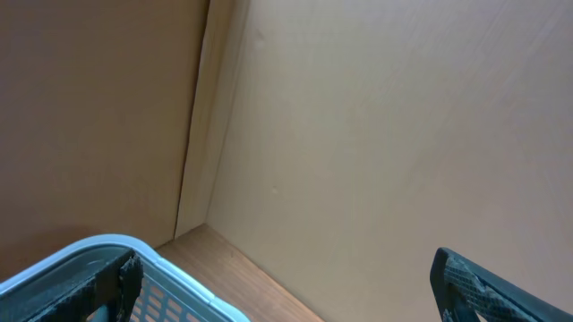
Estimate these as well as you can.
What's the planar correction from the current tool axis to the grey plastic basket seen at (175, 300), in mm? Move the gripper 156 mm to the left and 282 mm down.
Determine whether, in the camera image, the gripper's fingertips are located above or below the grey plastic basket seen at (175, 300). In the camera image, the gripper's fingertips are above the grey plastic basket seen at (175, 300).
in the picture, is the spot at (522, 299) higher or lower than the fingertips The spot at (522, 299) is lower in the picture.
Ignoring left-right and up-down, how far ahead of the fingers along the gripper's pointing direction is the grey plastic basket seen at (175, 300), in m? About 0.207 m, forward only.
